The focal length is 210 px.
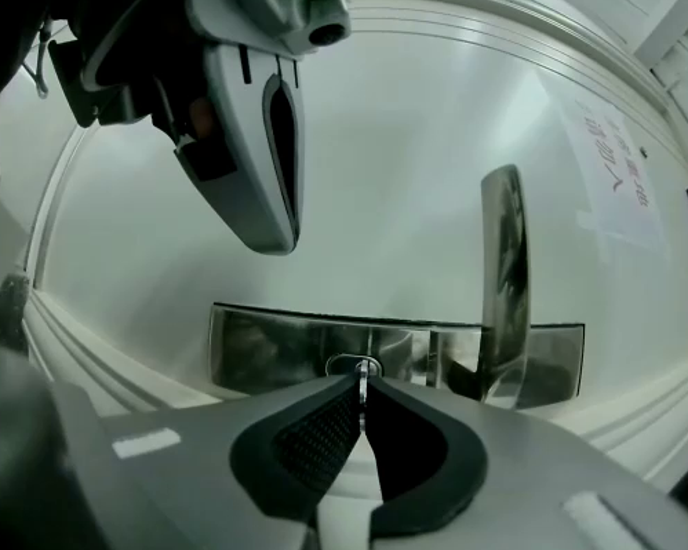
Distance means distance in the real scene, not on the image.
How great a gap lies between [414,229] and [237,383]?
18.8 cm

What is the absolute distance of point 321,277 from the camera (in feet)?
0.53

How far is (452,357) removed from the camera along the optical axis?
11.9 cm

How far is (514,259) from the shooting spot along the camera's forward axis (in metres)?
0.08

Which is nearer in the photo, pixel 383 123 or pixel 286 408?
pixel 286 408

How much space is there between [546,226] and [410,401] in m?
0.20

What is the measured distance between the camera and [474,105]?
166mm

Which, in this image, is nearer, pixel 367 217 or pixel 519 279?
pixel 519 279

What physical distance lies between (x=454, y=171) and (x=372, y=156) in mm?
75

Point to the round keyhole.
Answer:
(352, 368)

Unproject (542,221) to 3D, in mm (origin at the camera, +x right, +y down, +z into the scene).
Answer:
(181, -51, 137)

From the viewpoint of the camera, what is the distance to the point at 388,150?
0.561 ft

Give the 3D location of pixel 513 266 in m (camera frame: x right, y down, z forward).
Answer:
(0.077, -0.004, 0.076)

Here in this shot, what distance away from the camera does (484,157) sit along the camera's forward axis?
155mm

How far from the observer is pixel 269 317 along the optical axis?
0.16 m

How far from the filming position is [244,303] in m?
0.17

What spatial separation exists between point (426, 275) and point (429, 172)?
0.303ft

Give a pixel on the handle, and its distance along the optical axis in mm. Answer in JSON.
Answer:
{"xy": [503, 286], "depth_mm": 80}

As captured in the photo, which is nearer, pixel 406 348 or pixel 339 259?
pixel 406 348
